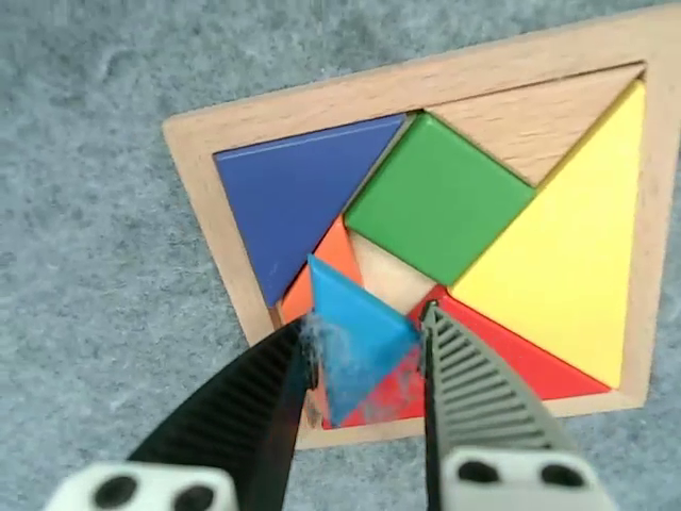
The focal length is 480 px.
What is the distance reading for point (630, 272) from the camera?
132mm

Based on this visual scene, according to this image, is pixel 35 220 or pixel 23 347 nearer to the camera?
pixel 35 220

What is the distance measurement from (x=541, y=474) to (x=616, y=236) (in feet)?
0.255

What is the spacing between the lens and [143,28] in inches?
4.49

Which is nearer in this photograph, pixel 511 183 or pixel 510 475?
pixel 510 475

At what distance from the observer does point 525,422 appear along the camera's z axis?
8.6cm

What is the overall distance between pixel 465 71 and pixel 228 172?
61 millimetres

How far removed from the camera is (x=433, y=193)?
12.0 centimetres

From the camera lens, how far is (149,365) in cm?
16.7

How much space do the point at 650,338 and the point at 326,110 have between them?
0.116 m

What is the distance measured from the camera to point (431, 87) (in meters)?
0.110

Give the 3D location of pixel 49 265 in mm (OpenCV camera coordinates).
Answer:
(-89, 3, 148)

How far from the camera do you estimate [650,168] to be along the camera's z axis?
0.118m

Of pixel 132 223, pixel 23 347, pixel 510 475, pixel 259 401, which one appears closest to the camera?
pixel 510 475

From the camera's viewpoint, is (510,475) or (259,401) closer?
(510,475)

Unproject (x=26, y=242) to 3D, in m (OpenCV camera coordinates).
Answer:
(-0.094, -0.004, 0.144)

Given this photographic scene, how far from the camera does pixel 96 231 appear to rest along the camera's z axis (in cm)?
14.2

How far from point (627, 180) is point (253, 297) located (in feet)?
0.339

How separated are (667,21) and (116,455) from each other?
0.224 meters

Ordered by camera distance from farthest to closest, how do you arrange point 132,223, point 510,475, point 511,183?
1. point 132,223
2. point 511,183
3. point 510,475

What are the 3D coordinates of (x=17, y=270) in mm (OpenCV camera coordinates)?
(-100, 4, 150)

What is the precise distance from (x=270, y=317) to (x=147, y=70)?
2.91 inches

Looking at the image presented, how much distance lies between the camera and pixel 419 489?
0.642ft
